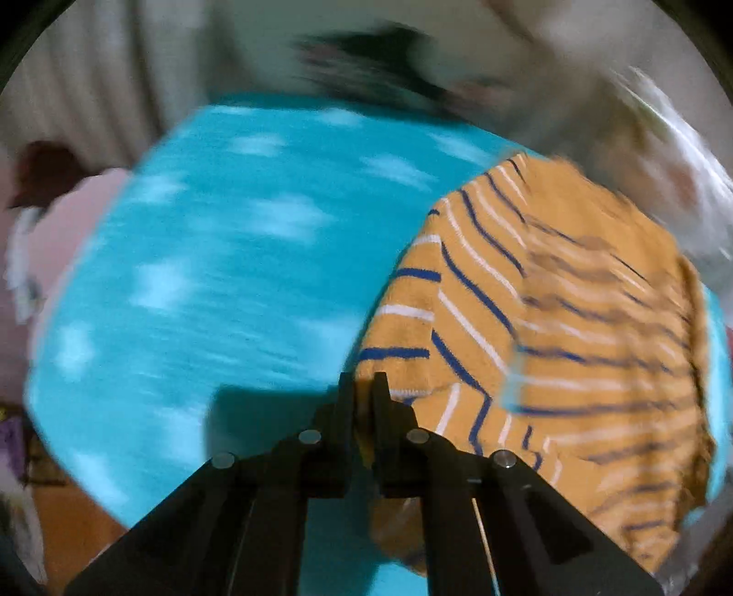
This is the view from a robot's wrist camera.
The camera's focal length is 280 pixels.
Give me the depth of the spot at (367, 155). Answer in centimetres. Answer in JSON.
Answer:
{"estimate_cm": 26.3}
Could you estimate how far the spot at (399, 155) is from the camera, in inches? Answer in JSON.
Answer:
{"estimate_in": 10.5}
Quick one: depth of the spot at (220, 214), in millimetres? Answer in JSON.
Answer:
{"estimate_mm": 216}
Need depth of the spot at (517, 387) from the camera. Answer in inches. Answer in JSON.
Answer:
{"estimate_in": 6.4}
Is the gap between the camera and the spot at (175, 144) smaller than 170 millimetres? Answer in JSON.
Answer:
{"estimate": false}
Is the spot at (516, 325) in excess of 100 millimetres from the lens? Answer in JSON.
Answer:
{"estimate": true}
